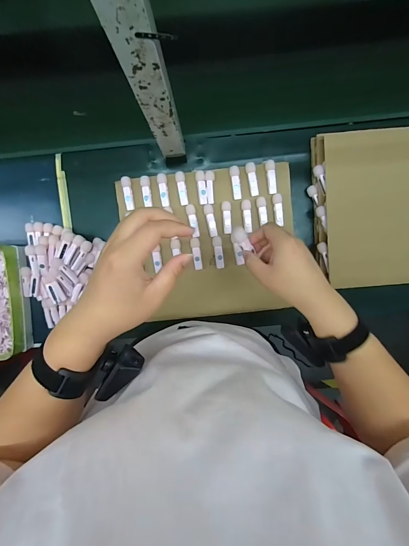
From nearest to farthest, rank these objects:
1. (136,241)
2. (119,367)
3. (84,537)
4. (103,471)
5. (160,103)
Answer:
(84,537)
(103,471)
(136,241)
(119,367)
(160,103)

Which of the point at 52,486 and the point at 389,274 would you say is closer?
the point at 52,486

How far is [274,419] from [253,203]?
0.427 meters

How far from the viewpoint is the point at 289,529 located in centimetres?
16.6

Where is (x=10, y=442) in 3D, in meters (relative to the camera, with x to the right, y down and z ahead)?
(-0.186, 0.162, 0.269)

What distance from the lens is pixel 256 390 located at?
0.840 ft

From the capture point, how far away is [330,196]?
66.5 cm

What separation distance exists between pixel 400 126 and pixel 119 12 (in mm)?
582

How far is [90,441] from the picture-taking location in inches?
8.30

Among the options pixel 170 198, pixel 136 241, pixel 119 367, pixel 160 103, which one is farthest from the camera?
pixel 170 198

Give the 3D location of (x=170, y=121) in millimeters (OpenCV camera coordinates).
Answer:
(-49, -219, 408)

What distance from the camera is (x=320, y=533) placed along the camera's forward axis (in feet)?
0.540

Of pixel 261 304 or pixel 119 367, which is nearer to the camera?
pixel 119 367

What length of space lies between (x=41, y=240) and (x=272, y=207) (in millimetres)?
474

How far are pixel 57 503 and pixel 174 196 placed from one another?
489 millimetres

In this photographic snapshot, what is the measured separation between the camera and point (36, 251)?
56.0 cm

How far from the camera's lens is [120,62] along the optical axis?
28.2 cm

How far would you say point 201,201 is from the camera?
56.0 cm

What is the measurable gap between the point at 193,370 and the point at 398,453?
0.215 metres

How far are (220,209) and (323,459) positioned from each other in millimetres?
448

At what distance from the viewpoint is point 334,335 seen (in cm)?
32.2

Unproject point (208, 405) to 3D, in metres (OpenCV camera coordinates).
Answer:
(0.004, 0.114, 0.241)

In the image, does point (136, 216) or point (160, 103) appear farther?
point (160, 103)
